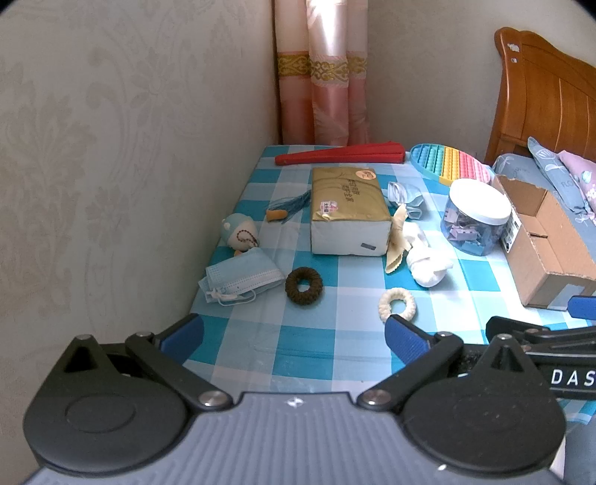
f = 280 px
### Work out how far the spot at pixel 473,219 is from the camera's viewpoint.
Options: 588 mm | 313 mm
313 mm

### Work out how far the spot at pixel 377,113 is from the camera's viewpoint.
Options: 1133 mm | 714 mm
1133 mm

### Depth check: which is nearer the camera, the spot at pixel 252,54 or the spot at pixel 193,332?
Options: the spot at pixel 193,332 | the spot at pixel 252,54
the spot at pixel 193,332

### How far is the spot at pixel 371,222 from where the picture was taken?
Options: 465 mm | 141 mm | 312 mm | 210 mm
312 mm

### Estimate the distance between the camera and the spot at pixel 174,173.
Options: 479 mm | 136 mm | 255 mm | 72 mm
255 mm

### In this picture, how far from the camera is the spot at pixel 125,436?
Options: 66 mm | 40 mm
40 mm

